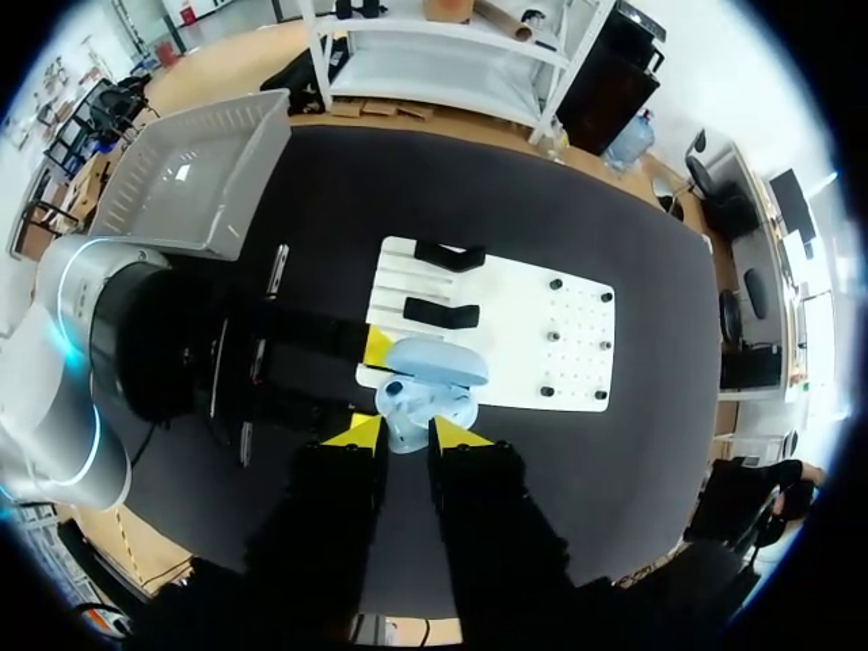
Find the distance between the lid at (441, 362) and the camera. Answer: about 12.4 cm
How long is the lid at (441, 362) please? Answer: about 4.6 cm
